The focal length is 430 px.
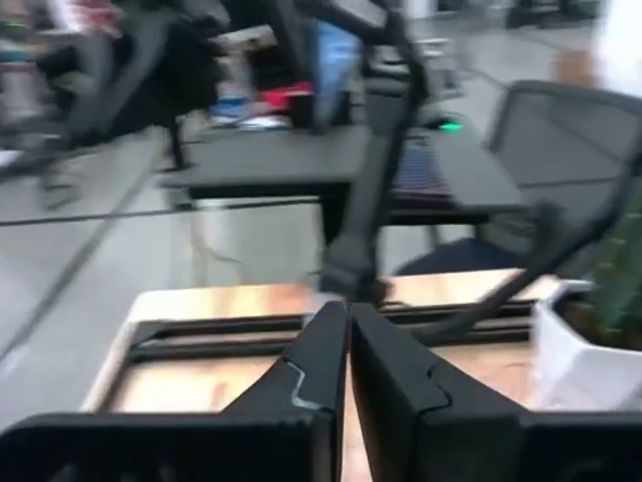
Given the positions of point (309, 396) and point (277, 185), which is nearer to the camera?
point (309, 396)

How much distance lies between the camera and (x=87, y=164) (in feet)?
12.144

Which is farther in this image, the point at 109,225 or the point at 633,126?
the point at 109,225

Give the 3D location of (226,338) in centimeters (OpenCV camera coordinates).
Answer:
(-15.4, 15.8, 70.1)

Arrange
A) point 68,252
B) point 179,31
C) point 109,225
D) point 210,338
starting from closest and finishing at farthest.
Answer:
point 179,31, point 210,338, point 68,252, point 109,225

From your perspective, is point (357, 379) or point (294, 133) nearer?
point (357, 379)

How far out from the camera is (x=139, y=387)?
2.058 feet

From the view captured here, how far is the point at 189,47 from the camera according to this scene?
252mm

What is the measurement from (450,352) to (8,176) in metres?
4.097

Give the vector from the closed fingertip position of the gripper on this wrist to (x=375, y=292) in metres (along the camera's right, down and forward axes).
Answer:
(0.071, 0.055, 0.522)

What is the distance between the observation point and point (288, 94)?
1124 mm

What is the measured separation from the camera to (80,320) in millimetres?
2034

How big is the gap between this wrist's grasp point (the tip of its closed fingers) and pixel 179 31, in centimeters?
21.4

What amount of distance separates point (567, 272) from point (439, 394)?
649mm

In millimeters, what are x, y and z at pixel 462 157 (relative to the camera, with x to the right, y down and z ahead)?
(345, -205, 1073)

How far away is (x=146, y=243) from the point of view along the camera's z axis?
2.588m

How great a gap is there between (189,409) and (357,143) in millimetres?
689

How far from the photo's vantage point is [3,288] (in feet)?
7.434

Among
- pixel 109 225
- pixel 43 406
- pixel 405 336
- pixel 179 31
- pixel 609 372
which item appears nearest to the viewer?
pixel 405 336

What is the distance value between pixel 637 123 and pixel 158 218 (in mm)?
2537

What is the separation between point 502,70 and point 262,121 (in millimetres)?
3529

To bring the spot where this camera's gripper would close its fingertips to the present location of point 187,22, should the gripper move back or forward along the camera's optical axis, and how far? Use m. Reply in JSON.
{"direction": "forward", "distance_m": 0.140}

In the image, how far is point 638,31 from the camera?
3.506 m

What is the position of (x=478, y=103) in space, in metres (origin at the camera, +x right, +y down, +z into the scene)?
(1.235, -1.079, 3.446)

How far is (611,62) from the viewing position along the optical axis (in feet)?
12.137

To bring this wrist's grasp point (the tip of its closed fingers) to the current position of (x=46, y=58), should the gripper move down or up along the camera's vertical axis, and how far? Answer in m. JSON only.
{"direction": "up", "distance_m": 0.144}

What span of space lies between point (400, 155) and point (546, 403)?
14.43 inches
